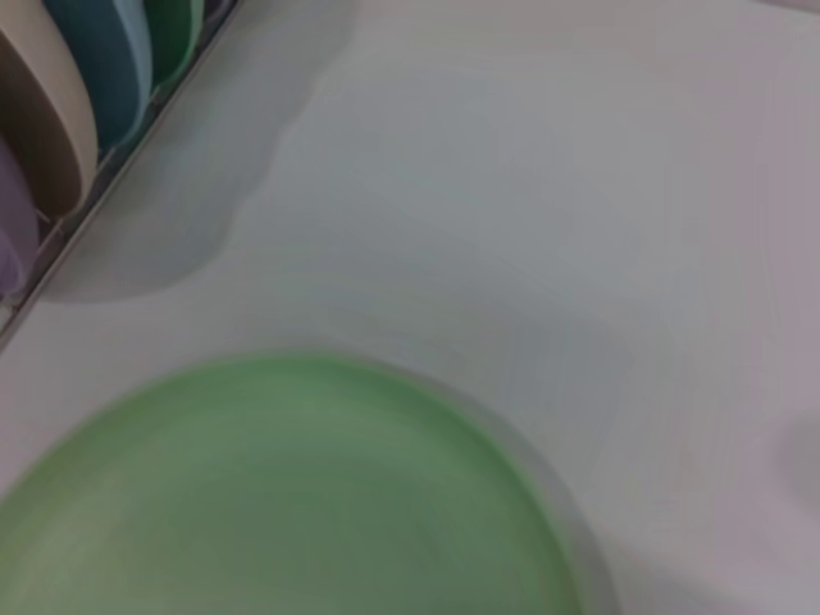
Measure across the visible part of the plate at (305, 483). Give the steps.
Actual size: about 16.3 cm
Opposite edges: (19, 484), (527, 484)
Size in the image = 527 - 19 = 508 px
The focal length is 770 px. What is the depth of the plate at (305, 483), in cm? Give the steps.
Distance = focal length * actual size / size in the image = 770 * 16.3 / 508 = 24.7 cm
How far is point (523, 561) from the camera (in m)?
0.224
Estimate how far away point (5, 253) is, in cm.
23.6
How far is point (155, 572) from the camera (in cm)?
23.6
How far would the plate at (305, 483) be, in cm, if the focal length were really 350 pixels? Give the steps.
Distance = focal length * actual size / size in the image = 350 * 16.3 / 508 = 11.2 cm
